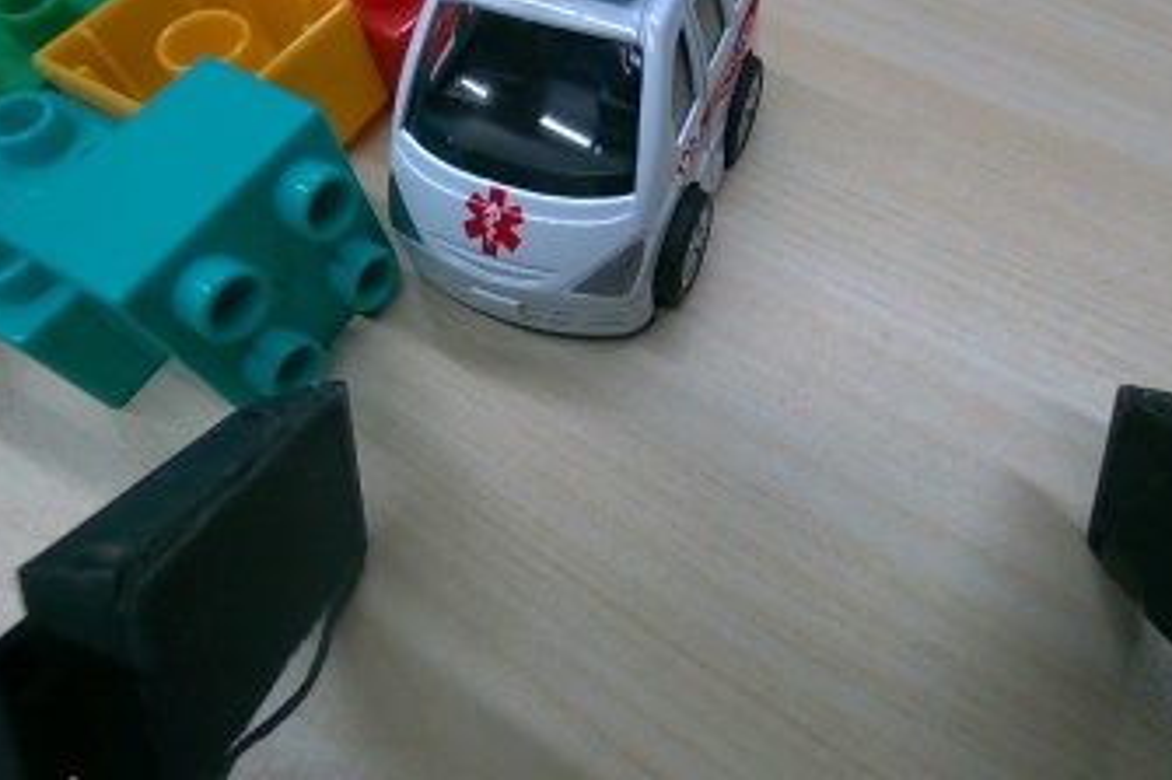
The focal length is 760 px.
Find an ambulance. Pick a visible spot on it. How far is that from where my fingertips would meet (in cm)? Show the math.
Where the fingertips would meet: at (716, 404), depth ≈ 11.2 cm
Ambulance: at (586, 134), depth ≈ 9.3 cm
Forward = object depth − fingertip depth = 9.3 − 11.2 = -1.9 cm
Right of the fingertips ≈ -1.7 cm
Down from the fingertips ≈ -3.4 cm
Straight-line distance = √(forward² + right² + down²) = √((-1.9)² + (-1.7)² + (-3.4)²) = 4.2 cm
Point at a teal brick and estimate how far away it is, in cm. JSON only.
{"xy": [180, 229], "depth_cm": 8.1}
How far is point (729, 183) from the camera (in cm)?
12.4
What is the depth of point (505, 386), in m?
0.11
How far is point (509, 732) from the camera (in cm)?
8.7
